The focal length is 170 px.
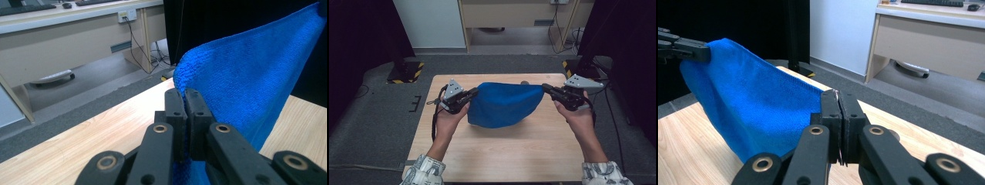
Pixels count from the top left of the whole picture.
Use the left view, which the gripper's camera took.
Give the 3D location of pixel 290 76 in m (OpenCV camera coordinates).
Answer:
(0.149, -0.019, 0.195)

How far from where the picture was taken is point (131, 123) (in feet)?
1.478

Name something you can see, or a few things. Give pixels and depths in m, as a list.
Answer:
- blue cloth (250, 73): 0.173 m

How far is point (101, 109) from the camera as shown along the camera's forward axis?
137.4 centimetres

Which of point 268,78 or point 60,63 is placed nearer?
point 268,78

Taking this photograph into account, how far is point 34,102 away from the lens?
1500 millimetres

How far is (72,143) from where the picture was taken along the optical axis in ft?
1.323

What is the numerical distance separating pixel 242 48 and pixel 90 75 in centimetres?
190.1

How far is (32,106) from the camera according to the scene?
1.455 meters

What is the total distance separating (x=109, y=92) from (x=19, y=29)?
77.0cm

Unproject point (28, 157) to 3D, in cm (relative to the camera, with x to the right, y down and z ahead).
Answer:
(-30.8, 14.7, 37.8)

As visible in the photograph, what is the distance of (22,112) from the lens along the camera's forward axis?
48.54 inches

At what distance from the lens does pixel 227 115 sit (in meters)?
0.161

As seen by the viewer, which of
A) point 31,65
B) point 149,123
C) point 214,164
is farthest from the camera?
point 31,65

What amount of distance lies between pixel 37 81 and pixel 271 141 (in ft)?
6.365

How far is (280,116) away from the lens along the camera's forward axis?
439mm

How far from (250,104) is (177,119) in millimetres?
124

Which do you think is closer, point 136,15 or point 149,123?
point 149,123
